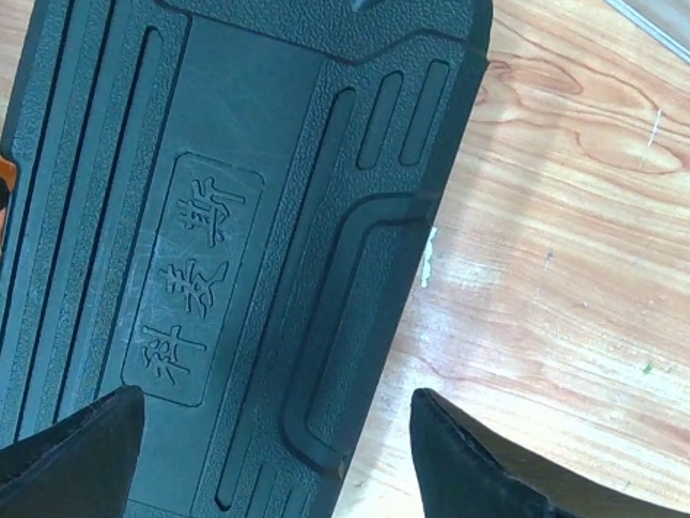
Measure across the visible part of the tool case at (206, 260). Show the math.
True size ≈ 12.9 cm
Endpoints: (12, 198), (398, 322)
Size in the image = √((398 - 12)² + (322 - 198)²) = 405 px
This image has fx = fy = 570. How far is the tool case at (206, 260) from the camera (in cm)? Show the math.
Depth = focal length × true size / size in the image = 570 × 12.9 / 405 = 18.2 cm
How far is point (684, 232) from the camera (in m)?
0.233
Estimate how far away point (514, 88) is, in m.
0.227
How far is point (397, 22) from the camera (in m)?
0.165
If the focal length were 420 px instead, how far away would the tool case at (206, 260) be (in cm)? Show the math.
Depth = focal length × true size / size in the image = 420 × 12.9 / 405 = 13.4 cm
